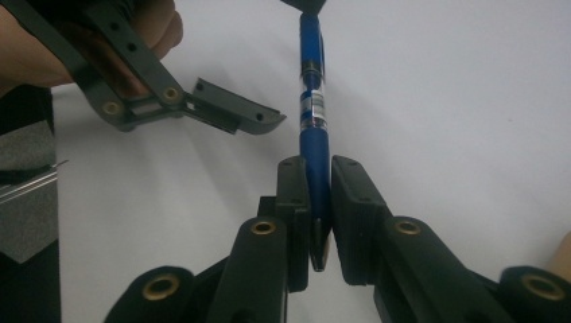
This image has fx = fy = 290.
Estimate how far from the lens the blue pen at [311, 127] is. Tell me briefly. Measured from the camera, the blue pen at [311, 127] is 10.2 centimeters away.
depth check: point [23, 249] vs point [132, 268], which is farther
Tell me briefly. Of point [23, 249] and point [132, 268], the more remote from the camera is point [23, 249].
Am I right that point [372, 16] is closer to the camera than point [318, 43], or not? No.
